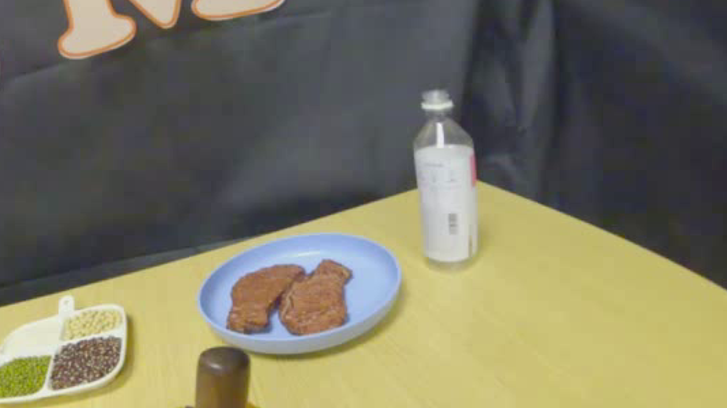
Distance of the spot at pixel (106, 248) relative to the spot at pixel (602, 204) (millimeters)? 1000mm
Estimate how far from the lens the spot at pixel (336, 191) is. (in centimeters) 75.8cm
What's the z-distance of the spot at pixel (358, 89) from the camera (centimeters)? 72.7cm
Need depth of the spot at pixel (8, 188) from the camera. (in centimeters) 53.6cm
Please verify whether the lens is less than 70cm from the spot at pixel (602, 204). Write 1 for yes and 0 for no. 0
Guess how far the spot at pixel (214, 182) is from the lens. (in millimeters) 681mm
